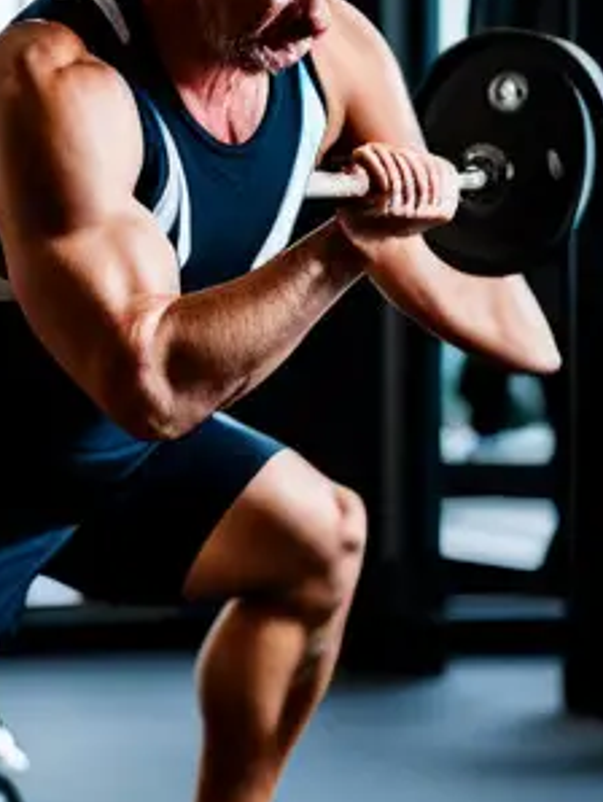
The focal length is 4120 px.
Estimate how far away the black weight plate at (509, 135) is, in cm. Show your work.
Opposite edges: (512, 29), (512, 274)
Actual size ≈ 25.1 cm
Size in the image = 274 - 29 = 245 px
Depth = focal length * actual size / size in the image = 4120 * 25.1 / 245 = 422.1 cm
